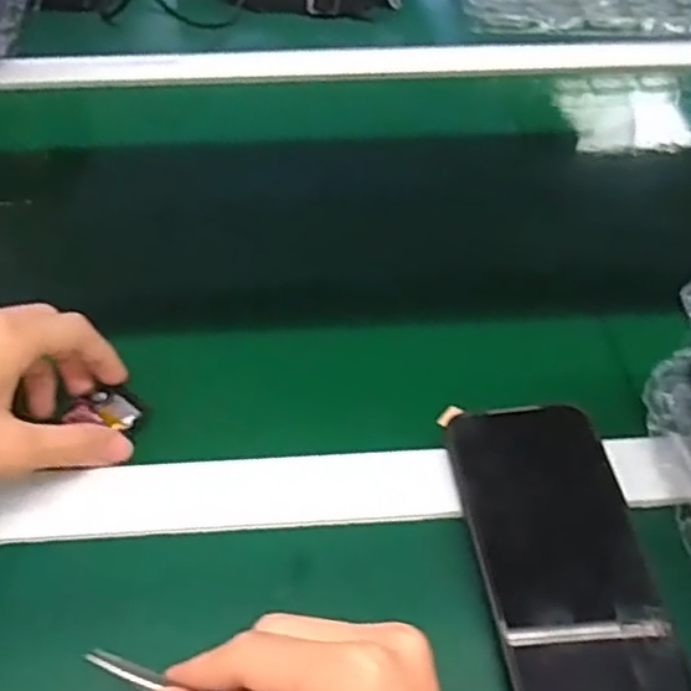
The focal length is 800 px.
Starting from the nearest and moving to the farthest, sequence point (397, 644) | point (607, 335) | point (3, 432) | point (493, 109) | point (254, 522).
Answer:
point (397, 644) < point (3, 432) < point (254, 522) < point (607, 335) < point (493, 109)

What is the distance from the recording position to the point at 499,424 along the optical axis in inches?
16.34

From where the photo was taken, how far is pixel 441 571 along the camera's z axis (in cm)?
37.7

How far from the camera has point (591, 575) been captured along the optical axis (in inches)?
14.28

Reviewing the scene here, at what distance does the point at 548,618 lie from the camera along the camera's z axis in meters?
0.35

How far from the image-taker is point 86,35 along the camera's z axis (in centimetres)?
78.3

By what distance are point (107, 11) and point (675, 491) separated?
2.182ft

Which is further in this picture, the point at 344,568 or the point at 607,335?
the point at 607,335

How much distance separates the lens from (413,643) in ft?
0.90

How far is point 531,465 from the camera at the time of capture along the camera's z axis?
15.67 inches

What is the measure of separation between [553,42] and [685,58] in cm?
12.2

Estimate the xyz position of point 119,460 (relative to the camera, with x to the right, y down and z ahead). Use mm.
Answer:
(-117, 60, 415)

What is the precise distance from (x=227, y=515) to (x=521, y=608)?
0.488 ft

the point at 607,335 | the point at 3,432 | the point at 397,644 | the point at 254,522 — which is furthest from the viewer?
the point at 607,335

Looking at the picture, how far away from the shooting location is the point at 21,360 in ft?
1.23

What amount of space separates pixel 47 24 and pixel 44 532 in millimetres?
574

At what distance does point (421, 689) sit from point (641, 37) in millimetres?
665

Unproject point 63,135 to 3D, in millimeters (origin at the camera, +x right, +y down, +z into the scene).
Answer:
(-277, -205, 794)

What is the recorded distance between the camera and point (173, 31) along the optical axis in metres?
0.81

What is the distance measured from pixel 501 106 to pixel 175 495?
473mm

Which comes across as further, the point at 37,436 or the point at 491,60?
the point at 491,60

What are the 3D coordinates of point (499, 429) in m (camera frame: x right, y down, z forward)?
(0.079, 0.044, 0.413)
